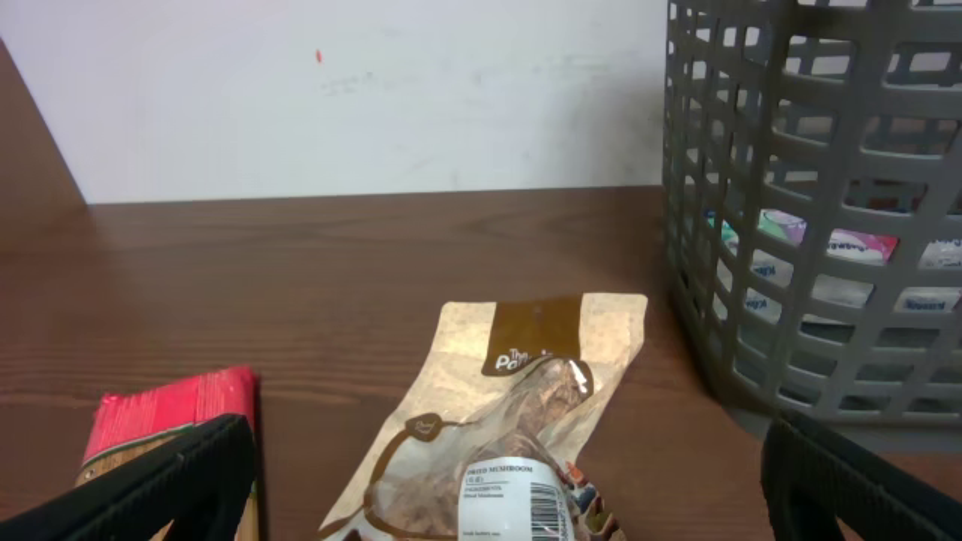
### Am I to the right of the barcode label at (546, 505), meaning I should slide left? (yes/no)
No.

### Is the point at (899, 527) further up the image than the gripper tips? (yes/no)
No.

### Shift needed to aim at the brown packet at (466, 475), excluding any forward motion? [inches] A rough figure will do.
Left: 0 inches / down: 4 inches.

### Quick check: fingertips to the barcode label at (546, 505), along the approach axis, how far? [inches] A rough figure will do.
3 inches.

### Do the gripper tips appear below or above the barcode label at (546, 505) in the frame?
Above.

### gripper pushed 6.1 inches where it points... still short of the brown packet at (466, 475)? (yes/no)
No.

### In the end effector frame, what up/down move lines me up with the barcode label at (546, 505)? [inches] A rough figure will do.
Down: 4 inches.

